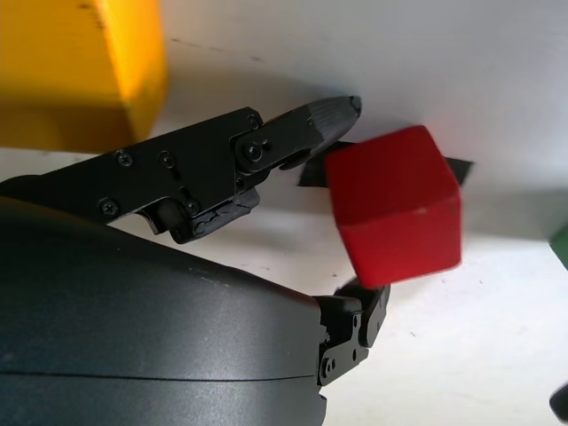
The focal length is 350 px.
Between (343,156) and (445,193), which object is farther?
(343,156)

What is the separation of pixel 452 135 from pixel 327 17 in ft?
0.263

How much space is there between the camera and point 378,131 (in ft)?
0.519

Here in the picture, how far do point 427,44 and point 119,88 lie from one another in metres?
0.110

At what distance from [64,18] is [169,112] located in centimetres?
7.2

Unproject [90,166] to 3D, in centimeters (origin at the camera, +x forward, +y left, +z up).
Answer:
(7.2, 4.2, 1.0)

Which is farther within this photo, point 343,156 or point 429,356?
point 429,356

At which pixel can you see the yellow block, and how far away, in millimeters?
(76, 71), 83 millimeters

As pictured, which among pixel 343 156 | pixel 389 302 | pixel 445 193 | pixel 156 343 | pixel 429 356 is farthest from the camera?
pixel 429 356

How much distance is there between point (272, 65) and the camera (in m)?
0.135

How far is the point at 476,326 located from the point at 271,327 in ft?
0.973

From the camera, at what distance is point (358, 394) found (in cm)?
43.7

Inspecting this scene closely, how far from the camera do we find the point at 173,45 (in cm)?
12.7

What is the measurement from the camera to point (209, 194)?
91 millimetres

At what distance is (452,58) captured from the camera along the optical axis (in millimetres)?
136

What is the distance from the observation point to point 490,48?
0.438ft

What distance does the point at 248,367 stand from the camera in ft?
0.242

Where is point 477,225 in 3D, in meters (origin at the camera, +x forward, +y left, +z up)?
(0.210, -0.113, -0.007)
